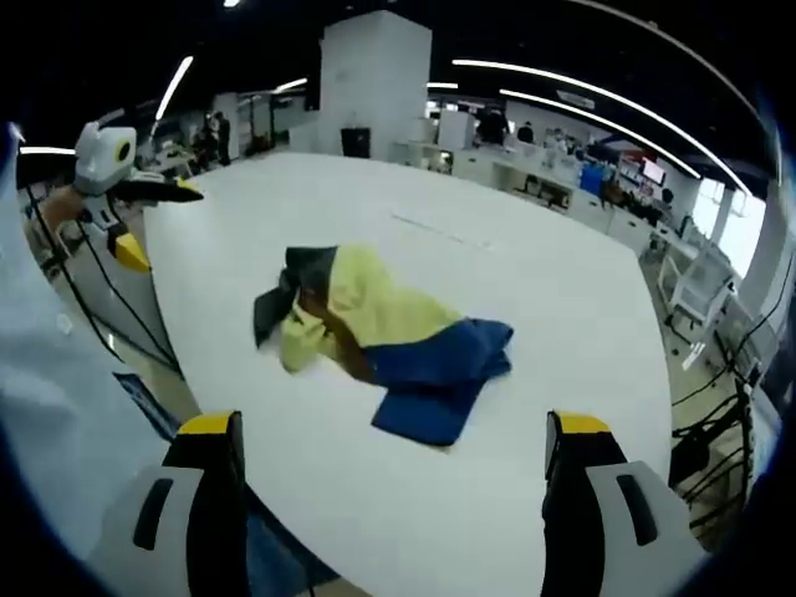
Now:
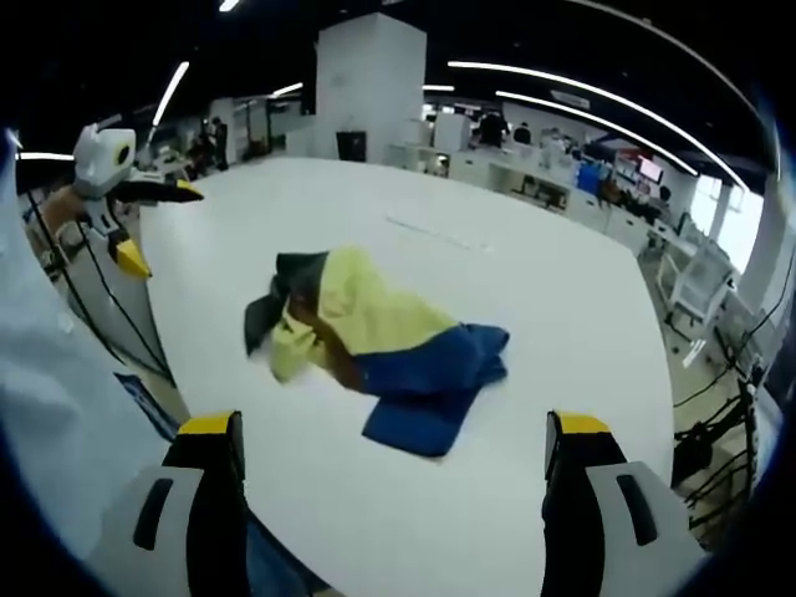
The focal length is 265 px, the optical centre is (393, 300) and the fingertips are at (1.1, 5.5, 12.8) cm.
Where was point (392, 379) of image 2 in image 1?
[401, 371]
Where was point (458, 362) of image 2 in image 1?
[465, 355]
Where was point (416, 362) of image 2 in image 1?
[423, 355]
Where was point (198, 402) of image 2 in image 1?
[205, 395]
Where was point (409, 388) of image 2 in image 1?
[417, 380]
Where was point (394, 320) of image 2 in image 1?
[403, 314]
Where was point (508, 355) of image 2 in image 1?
[511, 349]
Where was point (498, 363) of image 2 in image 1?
[502, 357]
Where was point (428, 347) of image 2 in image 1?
[435, 340]
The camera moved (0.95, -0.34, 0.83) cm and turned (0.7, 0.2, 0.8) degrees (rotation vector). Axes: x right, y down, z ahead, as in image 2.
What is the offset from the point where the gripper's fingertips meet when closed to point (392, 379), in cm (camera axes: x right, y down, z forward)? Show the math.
Match in image 1: (401, 371)
Lens distortion: small
Without the rotation = (401, 371) rotated by (-0.7, -0.2, -0.8) degrees = (401, 374)
Disparity in x = 401 - 392 = 9 px, too small to triangulate
Depth by eye ≈ 27.6 cm
Right of the camera ≈ -0.1 cm
Down from the camera ≈ 8.6 cm
Offset = (right, down, depth) - fingertips = (-0.1, 8.6, 27.6) - (1.1, 5.5, 12.8) = (-1.2, 3.1, 14.8) cm
Is that point where the fingertips would close? no
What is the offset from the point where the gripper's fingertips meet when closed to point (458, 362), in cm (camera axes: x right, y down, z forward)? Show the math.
Match in image 1: (465, 355)
Lens distortion: small
Without the rotation = (465, 355) rotated by (-0.7, -0.2, -0.8) degrees = (465, 357)
Disparity in x = 465 - 458 = 7 px, too small to triangulate
Depth by eye ≈ 25.8 cm
Right of the camera ≈ 6.6 cm
Down from the camera ≈ 6.3 cm
Offset = (right, down, depth) - fingertips = (6.6, 6.3, 25.8) - (1.1, 5.5, 12.8) = (5.5, 0.8, 13.0) cm
Is that point where the fingertips would close? no
